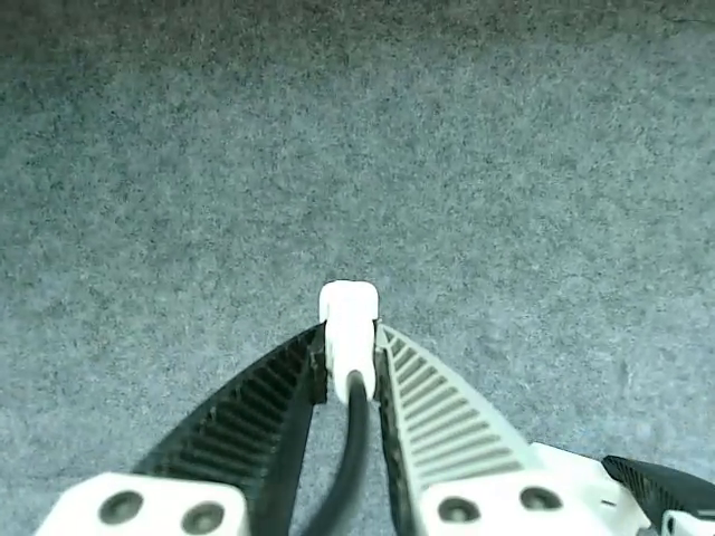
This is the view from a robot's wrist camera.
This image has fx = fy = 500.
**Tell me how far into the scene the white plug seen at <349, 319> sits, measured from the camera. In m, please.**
0.127 m

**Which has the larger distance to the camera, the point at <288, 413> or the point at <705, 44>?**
the point at <705, 44>

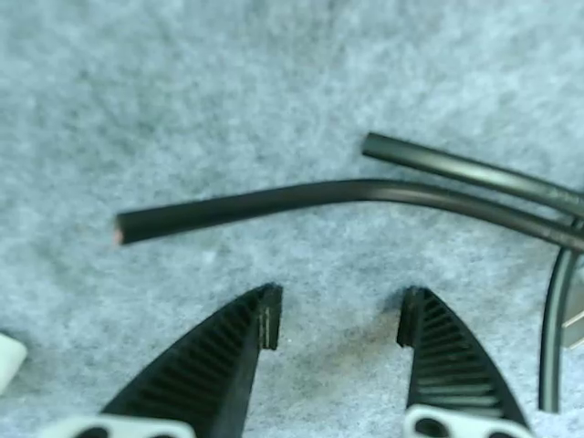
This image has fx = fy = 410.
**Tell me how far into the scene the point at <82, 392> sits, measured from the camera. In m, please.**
0.202 m

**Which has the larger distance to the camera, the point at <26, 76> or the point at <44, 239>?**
the point at <44, 239>

